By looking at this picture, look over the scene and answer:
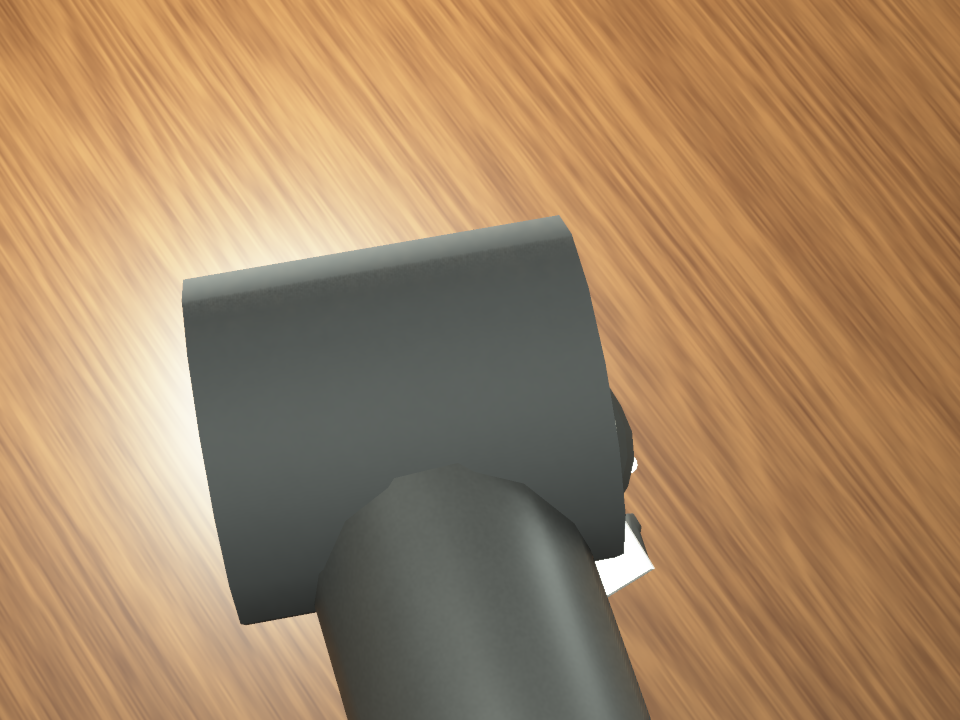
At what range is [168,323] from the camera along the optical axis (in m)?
0.954

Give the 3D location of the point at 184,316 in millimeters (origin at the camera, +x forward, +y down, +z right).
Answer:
(347, -7, -49)

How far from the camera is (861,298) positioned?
0.958 m

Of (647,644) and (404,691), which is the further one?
(647,644)

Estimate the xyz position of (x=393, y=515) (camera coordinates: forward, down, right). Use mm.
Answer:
(337, 25, -14)

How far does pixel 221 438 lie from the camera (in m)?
0.336

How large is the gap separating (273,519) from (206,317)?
0.117 feet

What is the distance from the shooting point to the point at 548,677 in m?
0.325

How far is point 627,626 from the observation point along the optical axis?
0.903m

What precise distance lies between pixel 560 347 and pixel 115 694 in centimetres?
59.4

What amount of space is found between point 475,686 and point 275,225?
0.665 metres

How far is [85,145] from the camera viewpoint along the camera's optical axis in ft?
3.238

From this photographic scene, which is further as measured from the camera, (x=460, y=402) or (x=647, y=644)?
(x=647, y=644)

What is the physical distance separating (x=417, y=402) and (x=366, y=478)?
1.5 cm

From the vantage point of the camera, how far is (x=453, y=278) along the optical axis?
34.9 cm

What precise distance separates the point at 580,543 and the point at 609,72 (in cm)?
67.8

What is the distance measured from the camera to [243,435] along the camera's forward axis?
336mm

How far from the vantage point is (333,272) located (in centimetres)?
35.3

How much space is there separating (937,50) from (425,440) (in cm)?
72.3

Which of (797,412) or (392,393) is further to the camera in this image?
(797,412)

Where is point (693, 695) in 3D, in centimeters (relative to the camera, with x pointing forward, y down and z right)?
(89.2, 14.3, 9.1)
